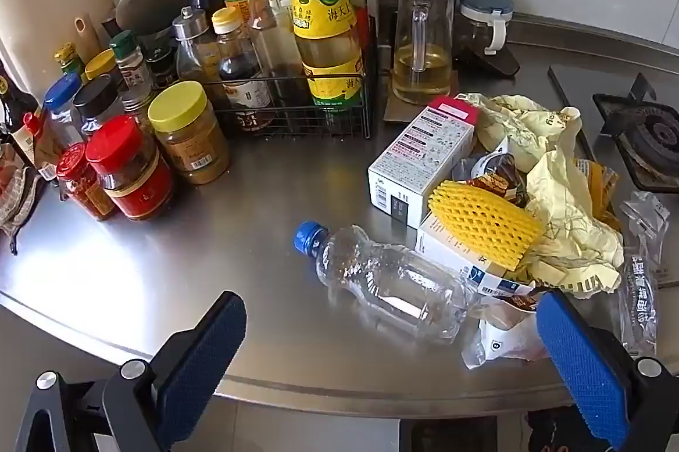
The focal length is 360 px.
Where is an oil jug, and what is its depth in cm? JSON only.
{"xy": [422, 33], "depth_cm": 35.1}
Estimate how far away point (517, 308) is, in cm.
25.7
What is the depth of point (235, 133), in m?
0.43
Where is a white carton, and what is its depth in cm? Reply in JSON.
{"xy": [422, 155], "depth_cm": 33.8}
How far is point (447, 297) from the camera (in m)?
0.28
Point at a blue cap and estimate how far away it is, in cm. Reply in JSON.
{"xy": [307, 236], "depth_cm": 30.3}
